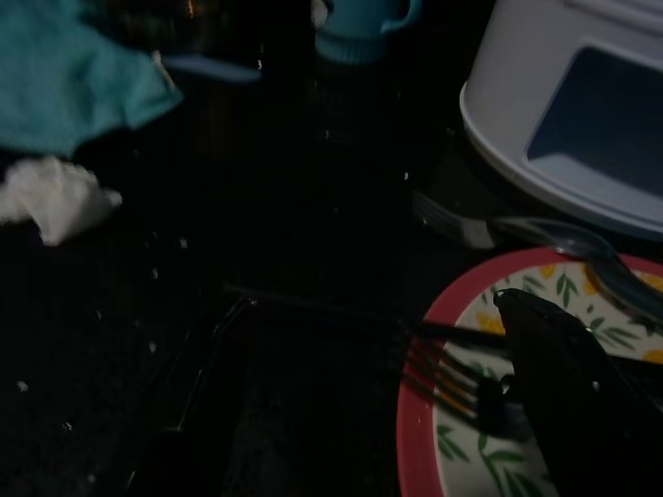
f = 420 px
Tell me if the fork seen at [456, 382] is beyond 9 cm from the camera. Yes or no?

yes

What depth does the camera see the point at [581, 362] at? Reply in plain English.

Roughly 7.5 cm from the viewpoint.

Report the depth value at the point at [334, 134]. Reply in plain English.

I'd say 32.9 cm.

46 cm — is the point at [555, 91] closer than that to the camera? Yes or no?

yes

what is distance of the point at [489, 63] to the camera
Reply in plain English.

About 28.0 cm from the camera.

